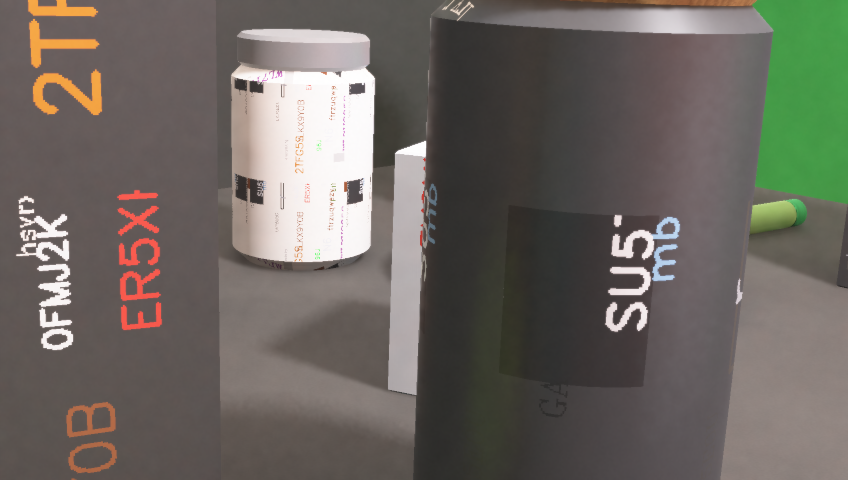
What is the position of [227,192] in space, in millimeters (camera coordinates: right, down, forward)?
(-122, -30, 661)

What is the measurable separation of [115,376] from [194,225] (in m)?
0.04

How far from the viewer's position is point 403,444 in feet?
1.06

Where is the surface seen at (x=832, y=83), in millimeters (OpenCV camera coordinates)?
(330, -126, 859)

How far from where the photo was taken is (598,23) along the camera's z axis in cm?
19.8

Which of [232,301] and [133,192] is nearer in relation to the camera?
[133,192]

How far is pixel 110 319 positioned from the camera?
0.749 feet

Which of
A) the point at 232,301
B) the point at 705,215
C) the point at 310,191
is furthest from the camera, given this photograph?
the point at 310,191

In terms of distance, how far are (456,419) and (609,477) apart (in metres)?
0.03

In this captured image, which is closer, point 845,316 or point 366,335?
point 366,335

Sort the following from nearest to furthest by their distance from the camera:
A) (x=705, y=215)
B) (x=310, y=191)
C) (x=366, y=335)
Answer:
1. (x=705, y=215)
2. (x=366, y=335)
3. (x=310, y=191)

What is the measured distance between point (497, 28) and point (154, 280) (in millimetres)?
91

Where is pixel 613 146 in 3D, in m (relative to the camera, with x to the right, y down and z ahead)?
(0.036, -0.018, 0.202)

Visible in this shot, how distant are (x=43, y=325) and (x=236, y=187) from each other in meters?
0.28

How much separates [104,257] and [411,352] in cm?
15.1

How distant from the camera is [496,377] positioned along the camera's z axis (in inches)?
8.66

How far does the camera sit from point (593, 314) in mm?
210

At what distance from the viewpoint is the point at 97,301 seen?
0.23 m

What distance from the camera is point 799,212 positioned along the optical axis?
0.62m

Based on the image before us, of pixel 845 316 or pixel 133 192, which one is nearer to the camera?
pixel 133 192

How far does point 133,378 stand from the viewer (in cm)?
23.4

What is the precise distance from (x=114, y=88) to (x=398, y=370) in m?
0.17

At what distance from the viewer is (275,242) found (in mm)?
493
